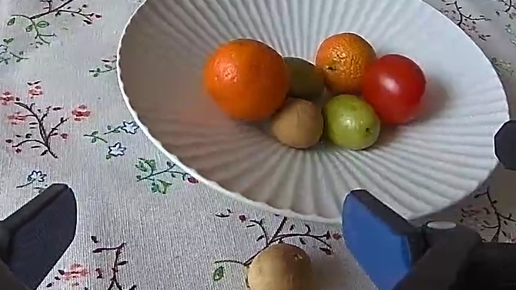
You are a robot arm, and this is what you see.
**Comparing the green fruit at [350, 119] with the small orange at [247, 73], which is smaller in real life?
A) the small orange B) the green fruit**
B) the green fruit

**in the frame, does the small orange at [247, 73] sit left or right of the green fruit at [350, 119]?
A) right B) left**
B) left

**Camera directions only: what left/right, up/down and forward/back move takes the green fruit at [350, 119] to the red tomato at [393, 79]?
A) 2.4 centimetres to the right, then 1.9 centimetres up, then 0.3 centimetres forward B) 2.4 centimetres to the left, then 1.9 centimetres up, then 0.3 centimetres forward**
A) 2.4 centimetres to the right, then 1.9 centimetres up, then 0.3 centimetres forward

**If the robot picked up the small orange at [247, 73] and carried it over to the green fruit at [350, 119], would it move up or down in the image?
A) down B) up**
A) down

